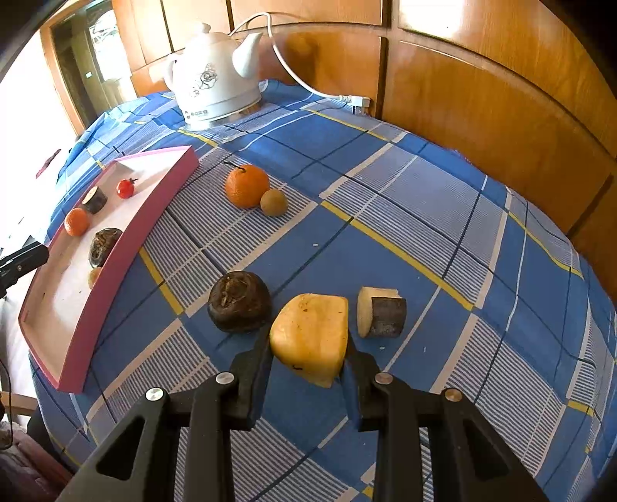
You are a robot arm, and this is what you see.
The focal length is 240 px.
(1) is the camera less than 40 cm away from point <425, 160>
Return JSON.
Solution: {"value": true}
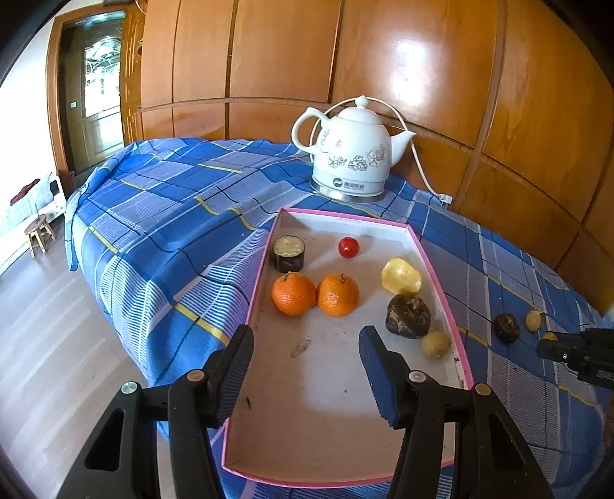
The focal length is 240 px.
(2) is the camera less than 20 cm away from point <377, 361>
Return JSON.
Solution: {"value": true}
